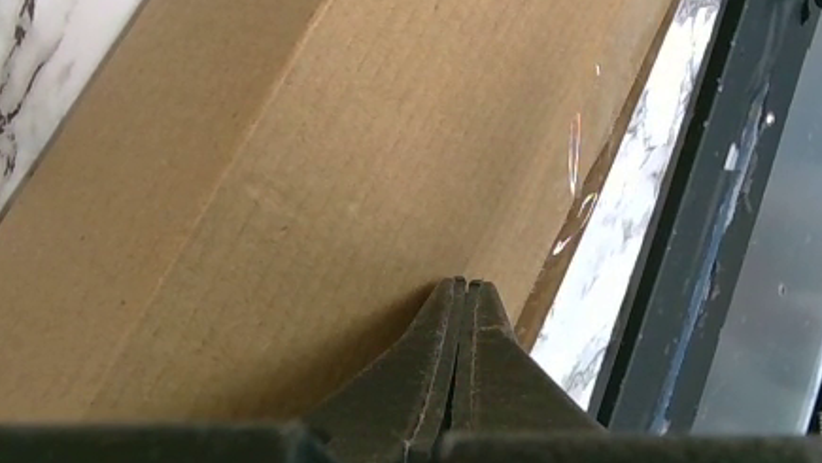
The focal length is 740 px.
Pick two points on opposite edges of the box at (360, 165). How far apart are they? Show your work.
Physical size ≈ 9.8 cm
Opposite edges: (138, 15), (533, 281)
Apparent size = √((533 − 138)² + (281 − 15)²) = 476 px
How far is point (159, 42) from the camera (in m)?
0.123
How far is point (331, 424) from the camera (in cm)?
7.8
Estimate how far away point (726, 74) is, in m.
0.392
